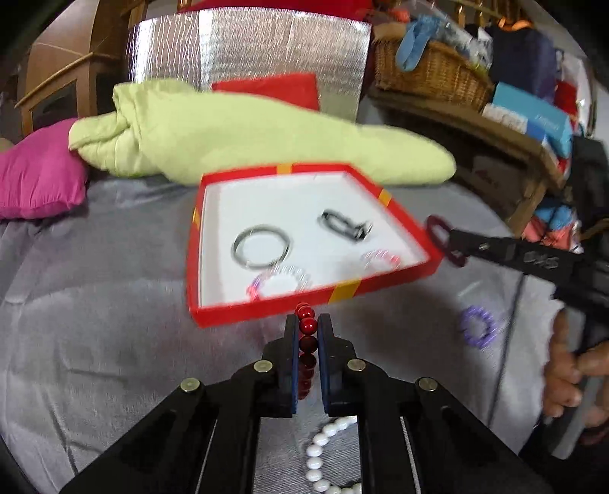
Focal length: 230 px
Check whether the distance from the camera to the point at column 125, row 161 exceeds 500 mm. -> No.
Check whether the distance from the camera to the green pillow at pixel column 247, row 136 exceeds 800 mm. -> No.
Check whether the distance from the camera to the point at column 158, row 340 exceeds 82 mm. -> Yes.
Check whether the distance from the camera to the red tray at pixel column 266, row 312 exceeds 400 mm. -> No.
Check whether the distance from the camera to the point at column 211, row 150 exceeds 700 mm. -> No.
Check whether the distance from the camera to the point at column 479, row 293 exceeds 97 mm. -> Yes.
